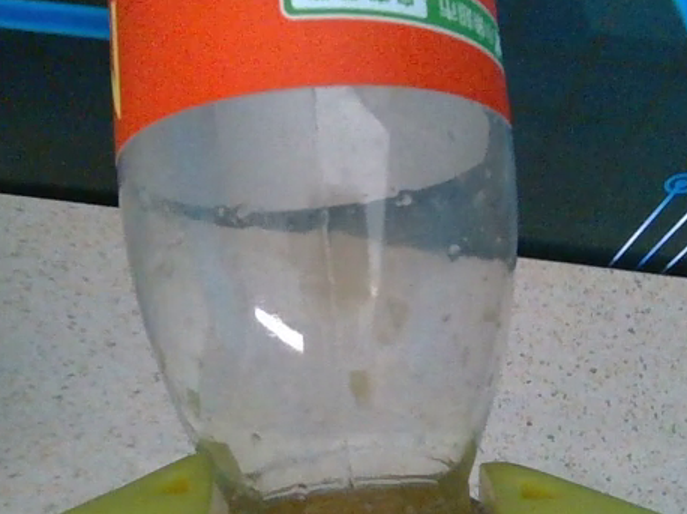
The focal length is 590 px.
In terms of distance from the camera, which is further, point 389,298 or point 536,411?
point 536,411

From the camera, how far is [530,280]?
385mm

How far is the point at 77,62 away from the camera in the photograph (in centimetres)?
29.8

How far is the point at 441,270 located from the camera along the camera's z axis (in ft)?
0.229

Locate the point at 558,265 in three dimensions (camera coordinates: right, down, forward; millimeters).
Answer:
(144, 6, 390)

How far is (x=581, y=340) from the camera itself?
0.366 m

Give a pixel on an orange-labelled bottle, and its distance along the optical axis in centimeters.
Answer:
(320, 285), 6.4 centimeters

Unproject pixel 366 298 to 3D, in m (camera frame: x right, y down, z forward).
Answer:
(0.003, 0.005, 0.065)

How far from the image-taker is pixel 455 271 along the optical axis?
2.81 inches

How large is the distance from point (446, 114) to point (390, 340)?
2.8 centimetres

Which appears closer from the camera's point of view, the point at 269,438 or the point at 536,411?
the point at 269,438

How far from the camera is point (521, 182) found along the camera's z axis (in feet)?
1.098

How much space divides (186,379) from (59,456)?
30.6cm

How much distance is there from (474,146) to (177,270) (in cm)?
3.9

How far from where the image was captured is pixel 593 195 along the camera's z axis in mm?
337

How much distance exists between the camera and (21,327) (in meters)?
0.361

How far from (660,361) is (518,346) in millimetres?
90

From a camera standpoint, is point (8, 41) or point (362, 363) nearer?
point (362, 363)
